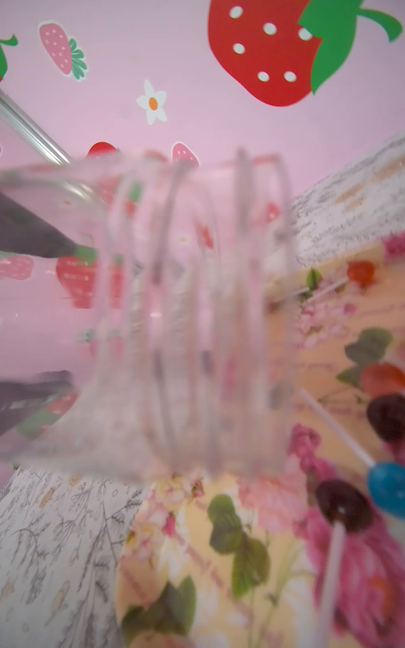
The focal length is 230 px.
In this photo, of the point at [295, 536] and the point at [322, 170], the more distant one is the point at [322, 170].
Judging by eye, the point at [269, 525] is 8.6cm from the camera.
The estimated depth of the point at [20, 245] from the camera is 7.8cm.
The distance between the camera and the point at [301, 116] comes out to 32.4cm.
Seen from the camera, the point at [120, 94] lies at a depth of 41.2cm.
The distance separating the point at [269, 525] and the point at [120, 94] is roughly 60.4cm.
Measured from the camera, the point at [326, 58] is 27.9cm away.
